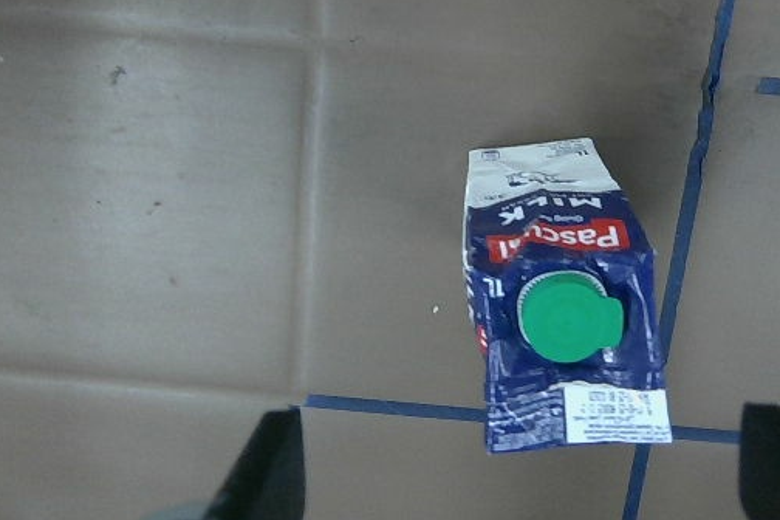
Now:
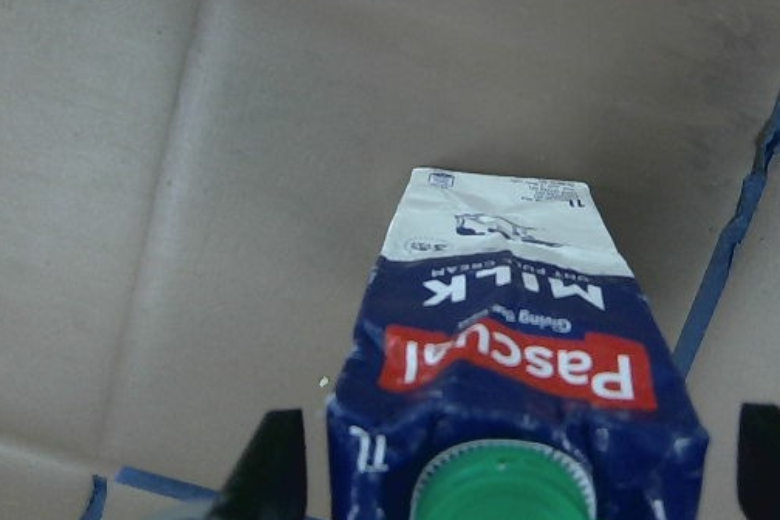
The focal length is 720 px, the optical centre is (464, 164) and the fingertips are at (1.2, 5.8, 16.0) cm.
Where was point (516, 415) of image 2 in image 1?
[560, 259]
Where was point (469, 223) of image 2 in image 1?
[516, 178]
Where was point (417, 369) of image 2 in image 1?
[507, 251]
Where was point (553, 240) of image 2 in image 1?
[570, 178]
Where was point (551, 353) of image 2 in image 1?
[574, 232]
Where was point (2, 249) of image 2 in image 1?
[200, 261]
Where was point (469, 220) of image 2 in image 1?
[516, 177]
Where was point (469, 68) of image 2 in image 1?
[494, 77]
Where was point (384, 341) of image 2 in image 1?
[486, 243]
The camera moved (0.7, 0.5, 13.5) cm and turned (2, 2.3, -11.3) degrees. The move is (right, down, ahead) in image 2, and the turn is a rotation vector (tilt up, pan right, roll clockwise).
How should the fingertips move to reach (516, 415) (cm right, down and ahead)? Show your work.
Match in image 1: (560, 259)
Lens distortion: small
Corrected for the turn = (560, 259) rotated by (-2, -2.3, 11.3) degrees = (508, 298)
Disparity in y = 298 - 415 = -117 px
Pixels from centre = 298 - 164 = 134 px
Depth = (focal length * move down - pixels from centre * move ahead) / disparity = (720 * 0.5 - 134 * 13.5) / (-117) = (360 - 1809) / (-117) = -1449 / (-117) = 12.4 cm
Right of the camera = (x - centre x) * depth / focal length = (516 - 464) * 12.4 / 720 = 0.9 cm
Down from the camera = (y - centre y) * depth / focal length = (415 - 164) * 12.4 / 720 = 4.3 cm
Offset = (right, down, depth) - fingertips = (0.9, 4.3, 12.4) - (1.2, 5.8, 16.0) = (-0.3, -1.5, -3.6) cm
If I closed now, would that point be between the fingertips? no
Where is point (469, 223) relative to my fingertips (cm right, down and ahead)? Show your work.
Match in image 1: (516, 178)
Lens distortion: small, but the shift is too small to rely on once the turn is undone
Depth ≈ 23.6 cm
Right of the camera = (x - centre x) * depth / focal length = (469 - 464) * 23.6 / 720 = 0.2 cm
Down from the camera = (y - centre y) * depth / focal length = (223 - 164) * 23.6 / 720 = 1.9 cm
Offset = (right, down, depth) - fingertips = (0.2, 1.9, 23.6) - (1.2, 5.8, 16.0) = (-1.0, -3.9, 7.6) cm
If I closed now, would that point be between the fingertips? no
